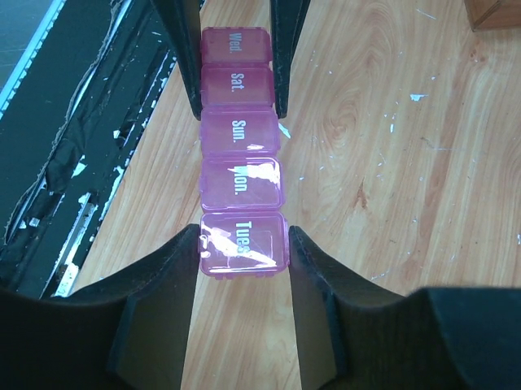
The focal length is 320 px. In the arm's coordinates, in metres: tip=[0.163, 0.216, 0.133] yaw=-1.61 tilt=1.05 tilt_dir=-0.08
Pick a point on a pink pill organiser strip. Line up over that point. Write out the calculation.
Pink pill organiser strip: at (242, 223)
Where the gripper would land: (244, 234)
Gap right in the image ≈ 0.000 m
Gap up in the image ≈ 0.005 m
Image right, in the arm's axes = (cos(yaw), sin(yaw)) = (cos(-1.61), sin(-1.61)) = (-0.039, -0.999)
Image up, in the arm's axes = (-sin(yaw), cos(yaw)) = (0.999, -0.039)
Move = gap right × image right + gap up × image up = 0.000 × (-0.039, -0.999) + 0.005 × (0.999, -0.039) = (0.005, 0.000) m
Goal = tip + move = (0.163, 0.216) + (0.005, 0.000) = (0.168, 0.216) m
Distance to move = √(0.005² + 0.000²) = 0.005 m
Already lined up (within 0.02 m)? 0.005 < 0.02, so yes
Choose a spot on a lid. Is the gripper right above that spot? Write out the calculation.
Lid: at (241, 243)
Where the gripper would land: (244, 234)
Gap right in the image ≈ -0.001 m
Gap up in the image ≈ -0.004 m
Image right, in the arm's axes = (cos(yaw), sin(yaw)) = (cos(-1.61), sin(-1.61)) = (-0.039, -0.999)
Image up, in the arm's axes = (-sin(yaw), cos(yaw)) = (0.999, -0.039)
Move = gap right × image right + gap up × image up = -0.001 × (-0.039, -0.999) + (-0.004) × (0.999, -0.039) = (-0.004, 0.001) m
Goal = tip + move = (0.163, 0.216) + (-0.004, 0.001) = (0.159, 0.217) m
Distance to move = √((-0.004)² + 0.001²) = 0.004 m
Lined up (within 0.02 m)? 0.004 < 0.02, so yes
